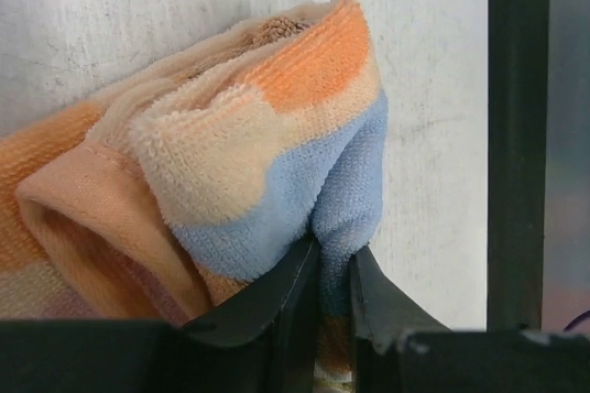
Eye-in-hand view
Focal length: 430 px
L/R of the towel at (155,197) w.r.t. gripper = left
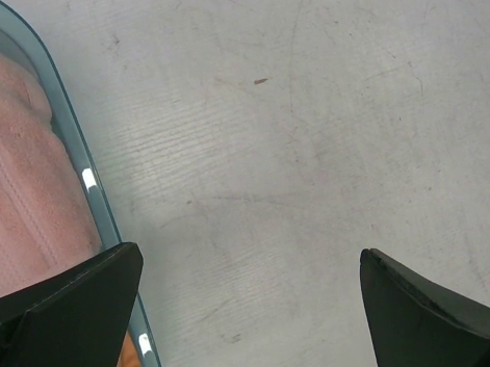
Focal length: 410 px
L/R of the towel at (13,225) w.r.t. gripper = left
